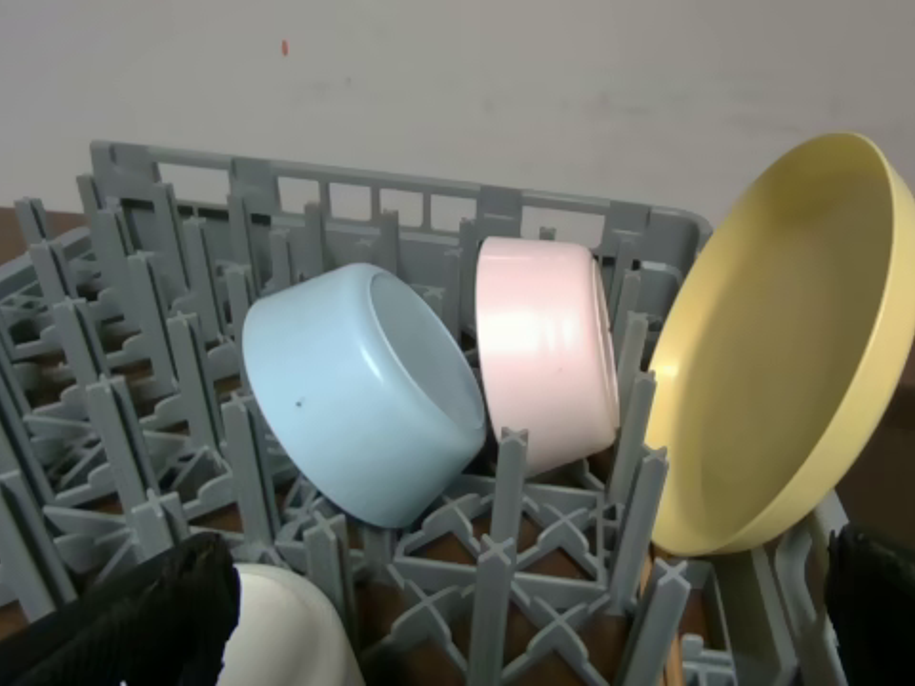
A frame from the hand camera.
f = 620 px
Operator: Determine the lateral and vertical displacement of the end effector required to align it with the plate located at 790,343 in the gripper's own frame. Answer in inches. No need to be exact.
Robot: Right: 5 inches, down: 2 inches.
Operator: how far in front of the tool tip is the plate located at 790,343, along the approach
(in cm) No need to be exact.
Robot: Approximately 17 centimetres.
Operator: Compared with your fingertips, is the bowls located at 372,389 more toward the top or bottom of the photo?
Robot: Top.
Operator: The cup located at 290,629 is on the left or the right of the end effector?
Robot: Left.
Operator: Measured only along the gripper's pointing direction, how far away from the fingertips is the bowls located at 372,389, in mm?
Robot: Approximately 124 millimetres.
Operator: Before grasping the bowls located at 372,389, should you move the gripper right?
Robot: No.
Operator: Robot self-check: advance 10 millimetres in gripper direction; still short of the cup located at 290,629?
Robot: Yes.
